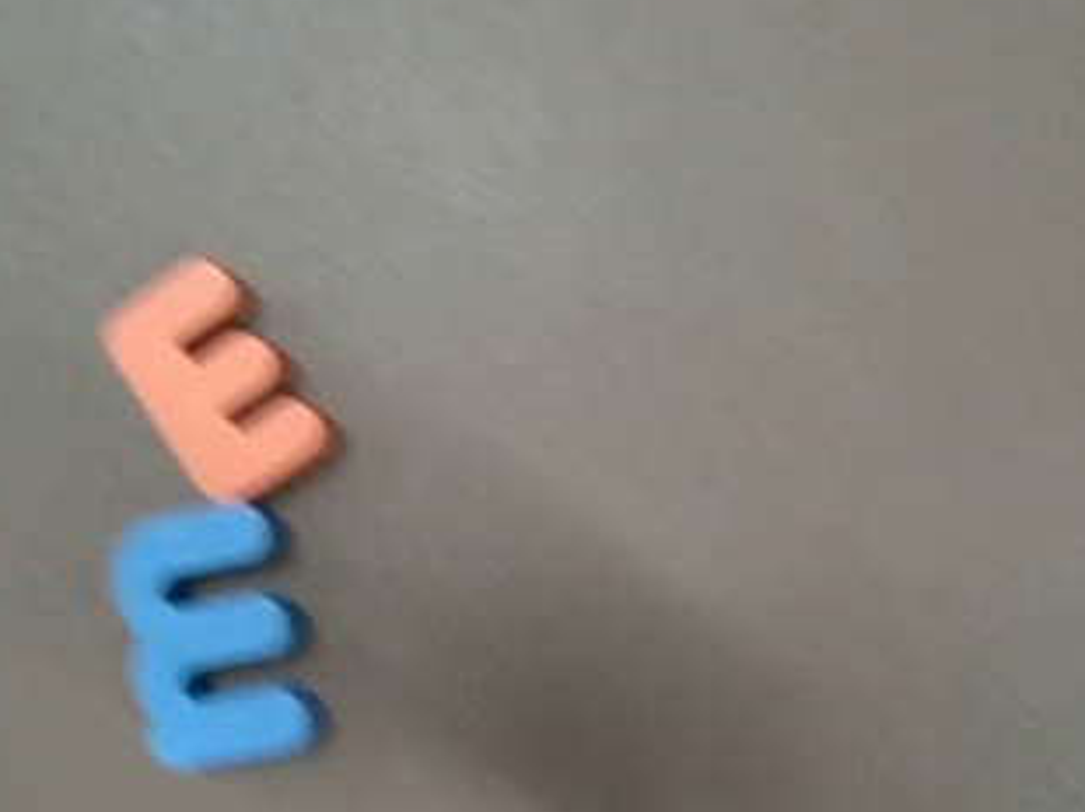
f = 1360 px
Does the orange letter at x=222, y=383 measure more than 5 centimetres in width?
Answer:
no
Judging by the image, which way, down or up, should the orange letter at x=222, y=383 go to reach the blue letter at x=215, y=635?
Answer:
down
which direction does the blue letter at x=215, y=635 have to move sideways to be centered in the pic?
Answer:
right
